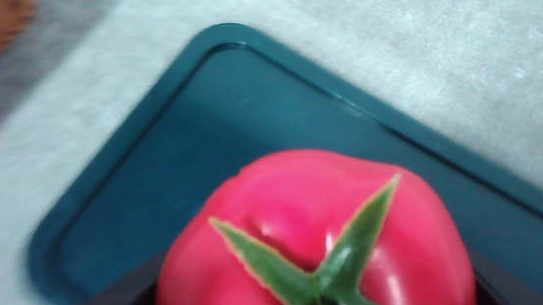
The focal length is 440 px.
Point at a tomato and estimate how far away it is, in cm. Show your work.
Pixel: (284, 212)
Edge pixels: (163, 267), (471, 267)
Apparent size = 471 − 163 = 308 px
Real size ≈ 6.2 cm
Distance from the camera = focal length × real size ÷ apparent size = 440 × 6.2 ÷ 308 = 8.9 cm
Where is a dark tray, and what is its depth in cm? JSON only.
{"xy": [238, 99], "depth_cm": 22.9}
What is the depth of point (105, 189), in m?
0.216
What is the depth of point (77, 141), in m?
0.228
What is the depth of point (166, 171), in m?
0.218
